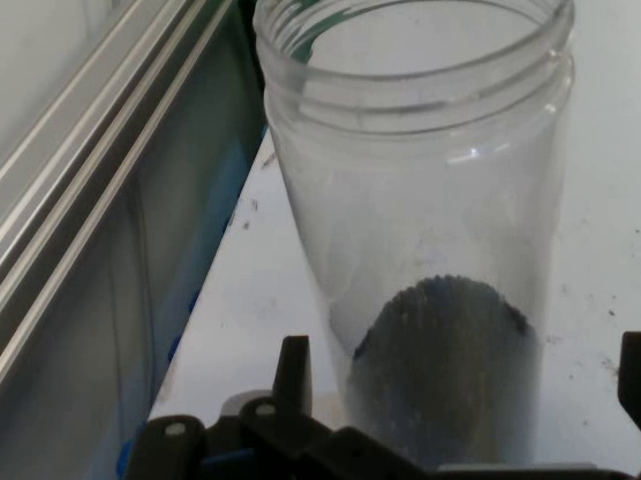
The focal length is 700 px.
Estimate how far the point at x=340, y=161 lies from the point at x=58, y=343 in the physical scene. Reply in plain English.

The point at x=58, y=343 and the point at x=340, y=161 are 495 mm apart.

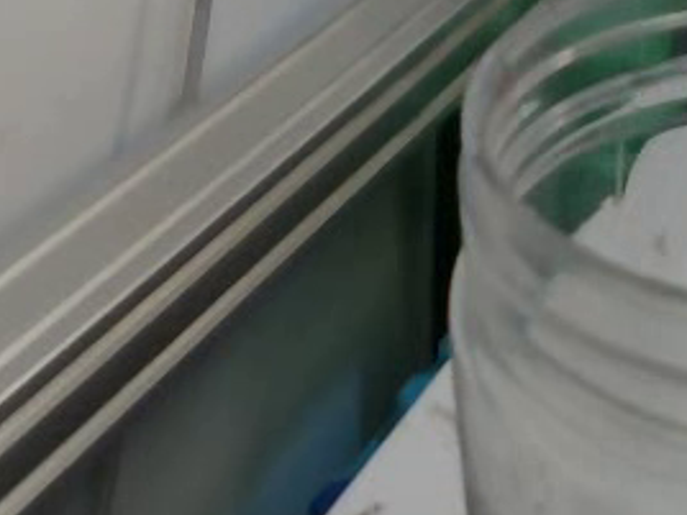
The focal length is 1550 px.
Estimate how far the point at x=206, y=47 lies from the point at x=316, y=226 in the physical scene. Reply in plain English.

The point at x=316, y=226 and the point at x=206, y=47 are 100 mm apart.

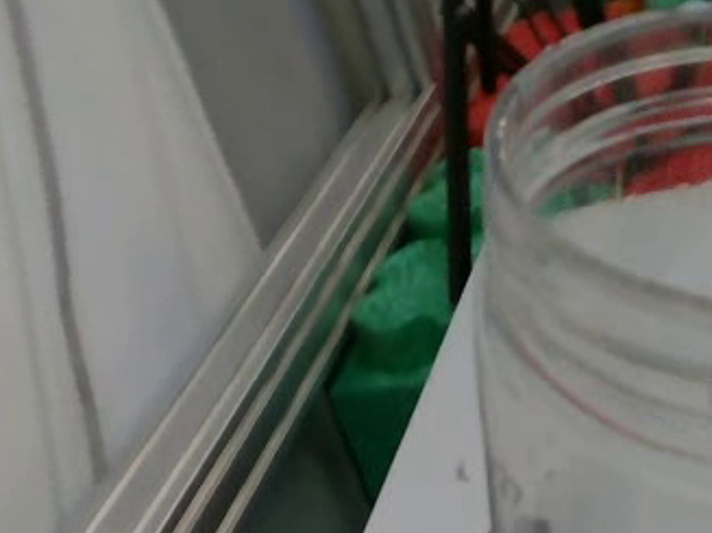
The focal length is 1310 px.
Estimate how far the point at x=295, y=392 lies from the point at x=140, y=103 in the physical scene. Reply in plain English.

The point at x=140, y=103 and the point at x=295, y=392 are 208 mm apart.

